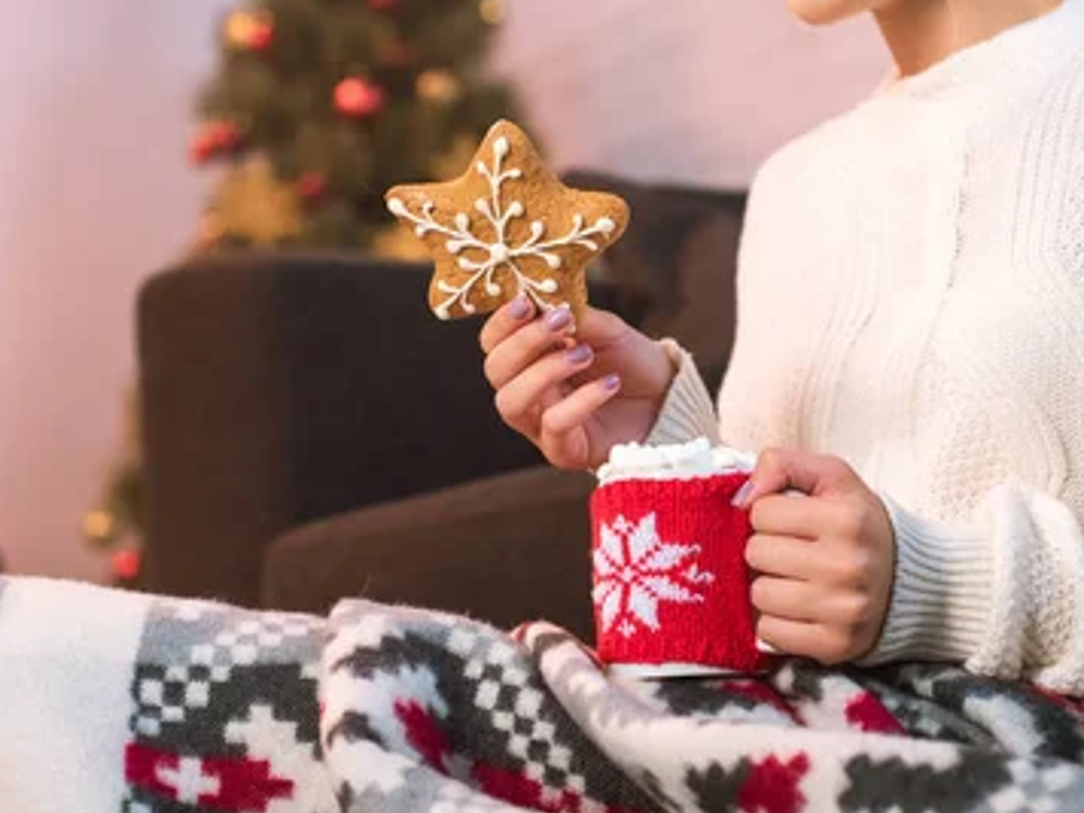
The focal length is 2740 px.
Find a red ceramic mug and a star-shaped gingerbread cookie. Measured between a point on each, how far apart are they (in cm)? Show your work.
Red ceramic mug: at (674, 577), depth ≈ 132.6 cm
Star-shaped gingerbread cookie: at (510, 229), depth ≈ 143.2 cm
Offset across the image ≈ 19.8 cm
Depth offset = 143.2 - 132.6 = 10.6 cm
Distance = √(offset across the image² + depth offset²) = √(19.8² + 10.6²) = 22.5 cm
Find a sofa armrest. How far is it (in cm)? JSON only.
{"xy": [296, 406], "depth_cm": 233.9}
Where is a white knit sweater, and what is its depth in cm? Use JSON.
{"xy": [1064, 339], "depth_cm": 148.3}
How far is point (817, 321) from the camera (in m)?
1.62
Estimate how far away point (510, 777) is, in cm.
129.5
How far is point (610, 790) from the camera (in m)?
1.29
